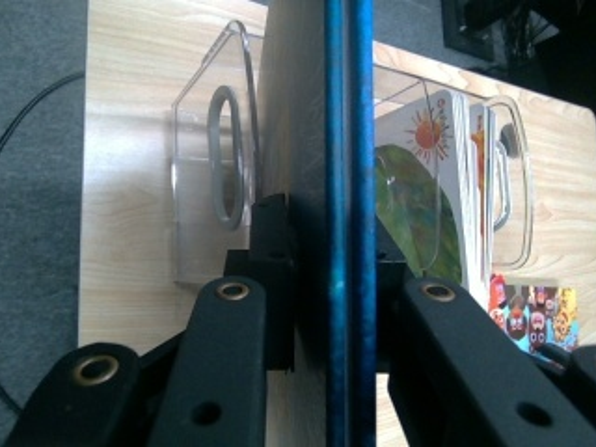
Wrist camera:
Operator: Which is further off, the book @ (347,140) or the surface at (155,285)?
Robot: The surface at (155,285).
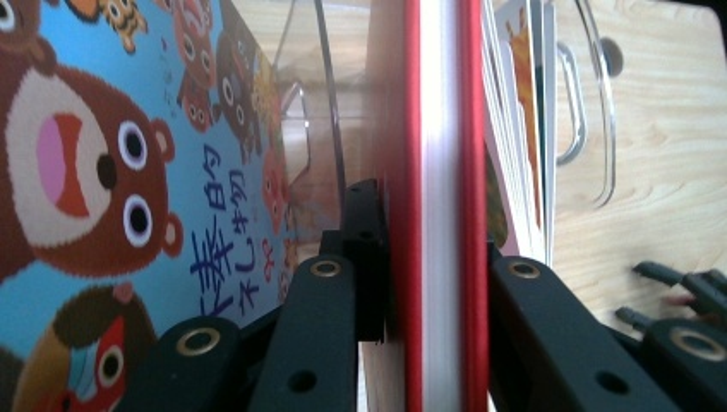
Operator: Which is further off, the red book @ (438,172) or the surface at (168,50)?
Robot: The surface at (168,50).
